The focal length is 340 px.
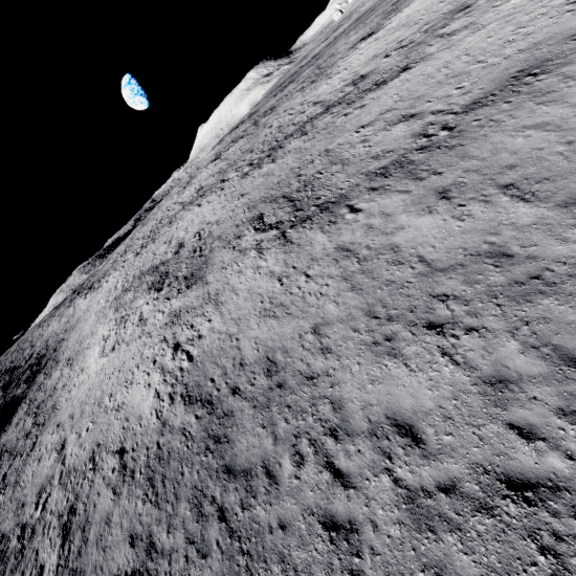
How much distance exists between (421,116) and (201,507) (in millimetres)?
20496

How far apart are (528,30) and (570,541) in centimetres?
2148

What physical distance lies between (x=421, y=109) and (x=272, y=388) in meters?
17.1

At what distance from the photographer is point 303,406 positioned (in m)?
10.9

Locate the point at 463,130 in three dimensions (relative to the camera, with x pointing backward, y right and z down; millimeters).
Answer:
(-15158, 7815, -7099)

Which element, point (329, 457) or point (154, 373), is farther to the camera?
point (154, 373)

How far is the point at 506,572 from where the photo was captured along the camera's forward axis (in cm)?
618

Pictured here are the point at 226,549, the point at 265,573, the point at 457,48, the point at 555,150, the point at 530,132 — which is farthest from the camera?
the point at 457,48

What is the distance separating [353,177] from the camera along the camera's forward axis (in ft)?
61.6

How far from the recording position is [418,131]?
17.5m

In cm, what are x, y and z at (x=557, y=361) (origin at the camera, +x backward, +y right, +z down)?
(-771, 585, 159)

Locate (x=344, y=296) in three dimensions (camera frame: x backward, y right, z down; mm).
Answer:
(-13022, 2112, 310)

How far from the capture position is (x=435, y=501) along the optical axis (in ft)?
24.2

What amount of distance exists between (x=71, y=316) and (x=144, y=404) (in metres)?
49.2

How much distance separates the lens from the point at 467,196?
12470 millimetres

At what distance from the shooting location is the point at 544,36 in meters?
15.8

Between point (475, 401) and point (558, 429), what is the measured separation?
58.8 inches

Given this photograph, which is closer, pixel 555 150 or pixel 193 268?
pixel 555 150

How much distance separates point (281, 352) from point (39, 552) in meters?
13.9

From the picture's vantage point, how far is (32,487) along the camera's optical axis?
19302 millimetres

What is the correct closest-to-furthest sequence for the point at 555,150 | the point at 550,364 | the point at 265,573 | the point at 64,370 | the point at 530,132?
1. the point at 550,364
2. the point at 265,573
3. the point at 555,150
4. the point at 530,132
5. the point at 64,370

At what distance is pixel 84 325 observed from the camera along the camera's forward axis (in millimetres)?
44842

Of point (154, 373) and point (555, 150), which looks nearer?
point (555, 150)
